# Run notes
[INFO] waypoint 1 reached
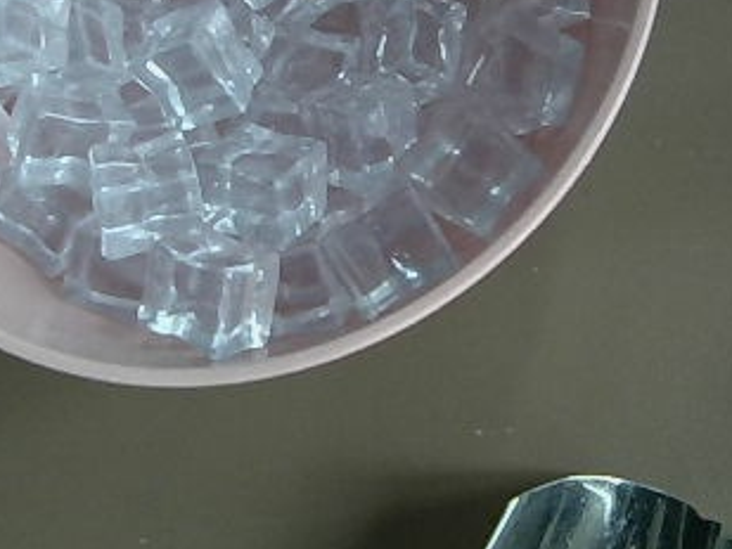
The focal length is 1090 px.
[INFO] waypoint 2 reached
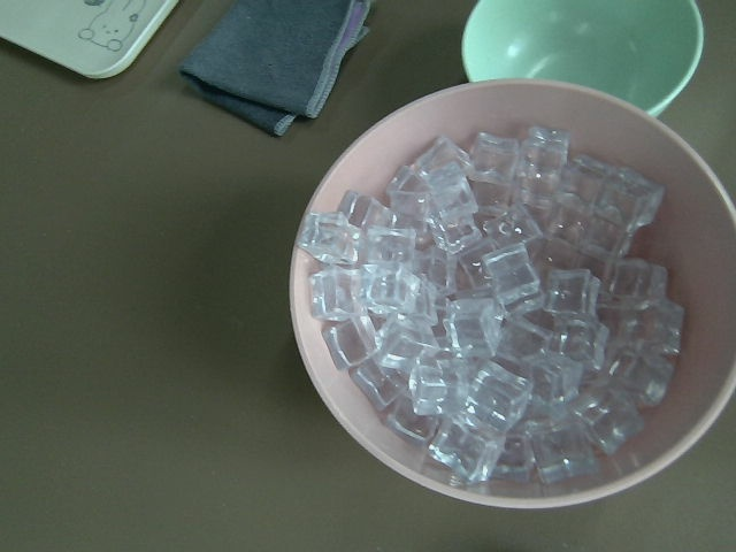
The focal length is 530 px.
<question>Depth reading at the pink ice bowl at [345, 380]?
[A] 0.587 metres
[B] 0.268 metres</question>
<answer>[B] 0.268 metres</answer>
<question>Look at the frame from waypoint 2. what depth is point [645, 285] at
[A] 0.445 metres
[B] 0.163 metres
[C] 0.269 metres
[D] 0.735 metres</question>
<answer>[C] 0.269 metres</answer>
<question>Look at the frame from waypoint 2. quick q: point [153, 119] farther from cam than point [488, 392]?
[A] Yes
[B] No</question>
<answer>[A] Yes</answer>
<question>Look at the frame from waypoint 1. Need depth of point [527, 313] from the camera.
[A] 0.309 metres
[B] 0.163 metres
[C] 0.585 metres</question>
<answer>[A] 0.309 metres</answer>
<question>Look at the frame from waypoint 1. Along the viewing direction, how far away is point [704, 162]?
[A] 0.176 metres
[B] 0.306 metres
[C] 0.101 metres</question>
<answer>[B] 0.306 metres</answer>
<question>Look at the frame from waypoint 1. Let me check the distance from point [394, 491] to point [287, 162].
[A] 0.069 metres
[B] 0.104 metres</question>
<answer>[B] 0.104 metres</answer>
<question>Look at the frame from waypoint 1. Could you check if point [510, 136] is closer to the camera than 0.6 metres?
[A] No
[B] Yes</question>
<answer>[B] Yes</answer>
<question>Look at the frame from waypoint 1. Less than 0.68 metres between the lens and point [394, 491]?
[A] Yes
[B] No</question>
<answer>[A] Yes</answer>
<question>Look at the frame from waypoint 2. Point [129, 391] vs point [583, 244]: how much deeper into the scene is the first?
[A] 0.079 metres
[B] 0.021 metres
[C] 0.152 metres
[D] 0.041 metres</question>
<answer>[A] 0.079 metres</answer>
